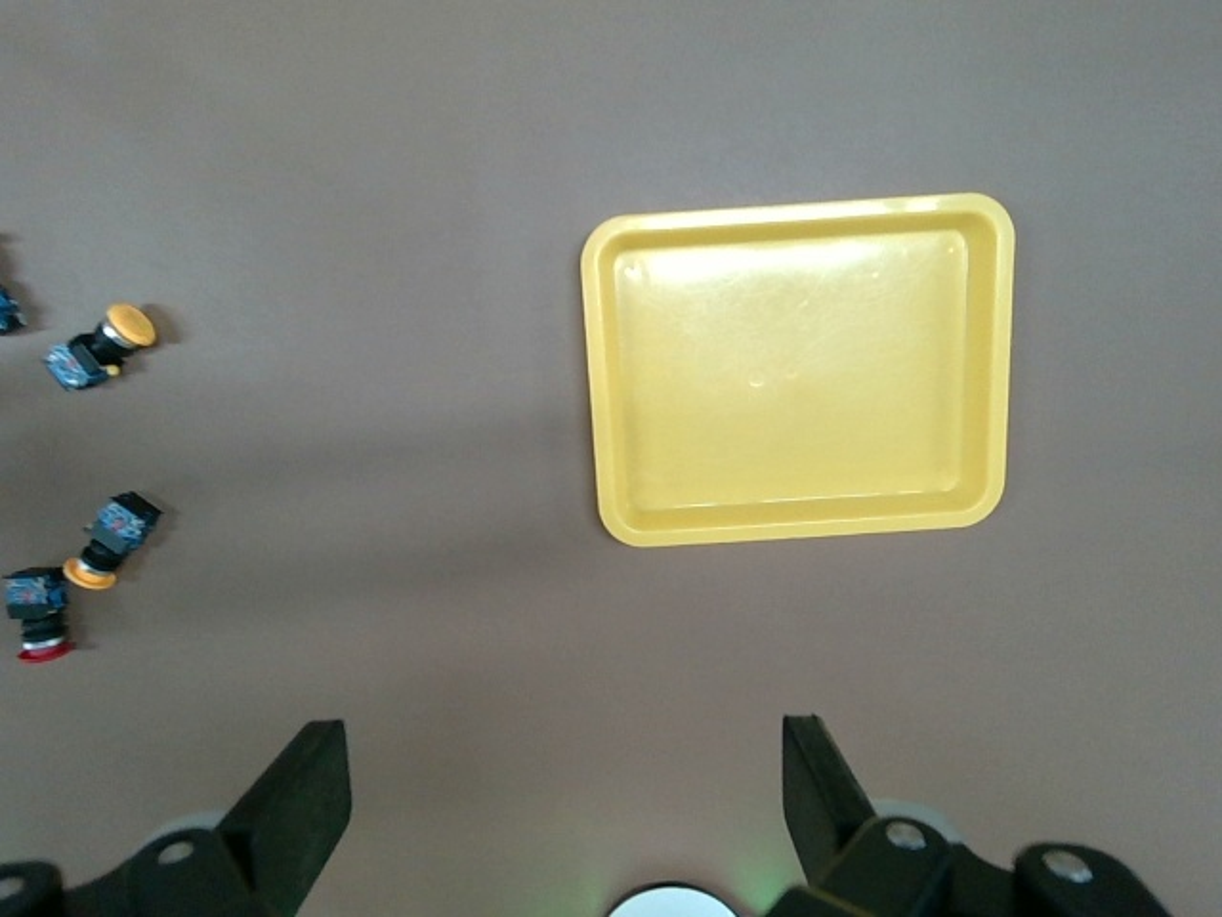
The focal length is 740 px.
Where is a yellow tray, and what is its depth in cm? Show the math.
Position in the image: (799, 363)
Edges: (591, 385), (1006, 357)
Span in pixels = sqrt((1006 - 591)^2 + (385 - 357)^2) = 416 px
True span ≈ 32.9 cm
Distance from the camera = focal length * true span / span in pixels = 740 * 32.9 / 416 = 58.5 cm
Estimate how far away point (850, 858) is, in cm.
10.2
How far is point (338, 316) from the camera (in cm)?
60.4
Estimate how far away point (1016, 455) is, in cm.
62.1
